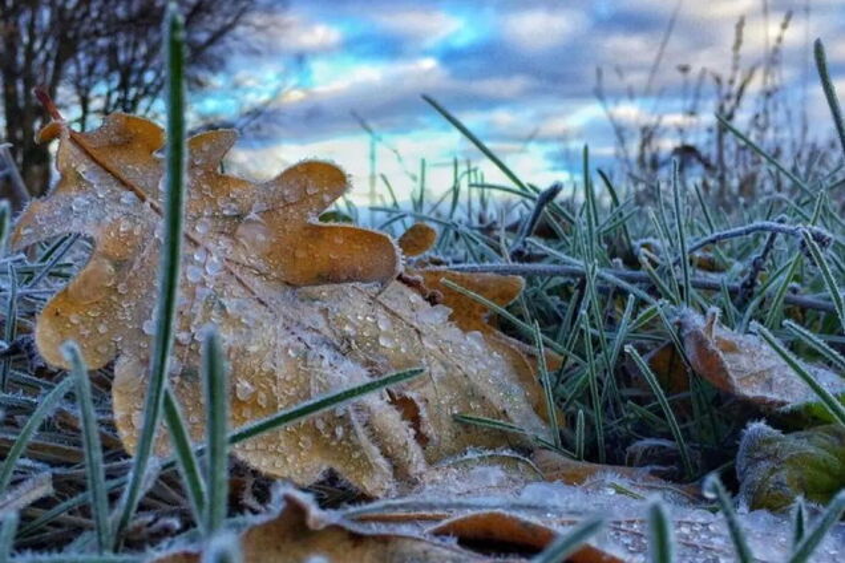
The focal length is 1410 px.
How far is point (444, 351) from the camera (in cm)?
29.2
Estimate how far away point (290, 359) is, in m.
0.26
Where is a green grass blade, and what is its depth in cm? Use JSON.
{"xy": [245, 432], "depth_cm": 21.5}
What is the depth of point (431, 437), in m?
0.28
